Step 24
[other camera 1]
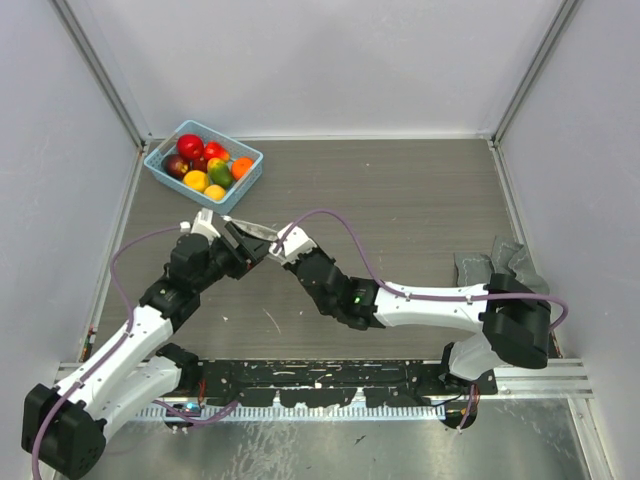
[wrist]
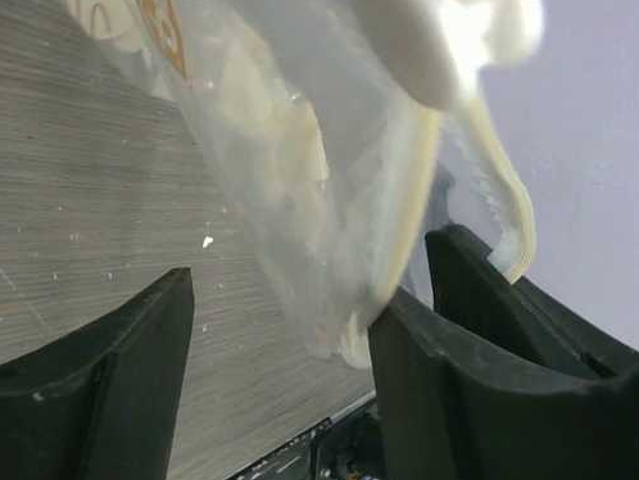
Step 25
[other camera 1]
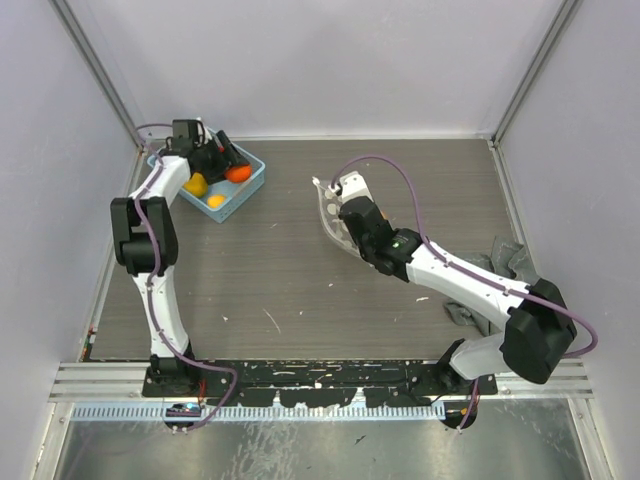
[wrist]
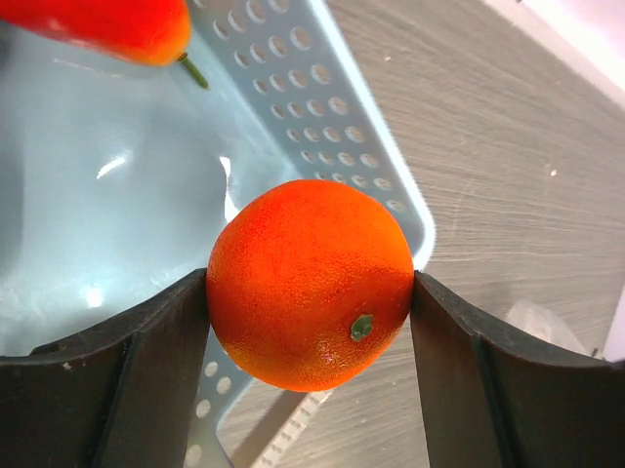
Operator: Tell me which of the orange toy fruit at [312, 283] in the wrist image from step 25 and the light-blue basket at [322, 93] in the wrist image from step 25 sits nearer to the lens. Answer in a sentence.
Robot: Comparing the orange toy fruit at [312, 283] in the wrist image from step 25 with the light-blue basket at [322, 93] in the wrist image from step 25, the nearer to the camera is the orange toy fruit.
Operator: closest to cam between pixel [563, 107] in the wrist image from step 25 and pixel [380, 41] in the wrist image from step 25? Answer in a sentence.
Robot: Between pixel [563, 107] in the wrist image from step 25 and pixel [380, 41] in the wrist image from step 25, the one more in the foreground is pixel [380, 41] in the wrist image from step 25.
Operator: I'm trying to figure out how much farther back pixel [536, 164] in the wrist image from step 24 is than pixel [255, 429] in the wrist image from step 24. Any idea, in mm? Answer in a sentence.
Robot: Along the depth axis, pixel [536, 164] in the wrist image from step 24 lies beyond pixel [255, 429] in the wrist image from step 24 by 346 millimetres.
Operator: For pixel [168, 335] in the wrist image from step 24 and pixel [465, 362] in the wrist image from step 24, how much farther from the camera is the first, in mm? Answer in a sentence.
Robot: How much farther pixel [168, 335] in the wrist image from step 24 is than pixel [465, 362] in the wrist image from step 24 from the camera: 34 millimetres.
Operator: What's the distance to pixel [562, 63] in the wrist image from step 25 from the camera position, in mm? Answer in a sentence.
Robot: The depth at pixel [562, 63] in the wrist image from step 25 is 381 millimetres.
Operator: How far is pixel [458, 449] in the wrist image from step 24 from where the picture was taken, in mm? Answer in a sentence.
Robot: Along the camera's viewing axis, pixel [458, 449] in the wrist image from step 24 is 74 millimetres out.
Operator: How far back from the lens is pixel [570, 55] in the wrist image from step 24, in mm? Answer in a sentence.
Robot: Pixel [570, 55] in the wrist image from step 24 is at a depth of 751 millimetres.
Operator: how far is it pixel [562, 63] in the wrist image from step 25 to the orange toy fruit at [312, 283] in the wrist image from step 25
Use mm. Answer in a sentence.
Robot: Taking depth into account, pixel [562, 63] in the wrist image from step 25 and the orange toy fruit at [312, 283] in the wrist image from step 25 are 412 millimetres apart.
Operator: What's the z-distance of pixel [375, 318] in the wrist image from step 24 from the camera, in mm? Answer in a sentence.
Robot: Pixel [375, 318] in the wrist image from step 24 sits 134 millimetres from the camera.
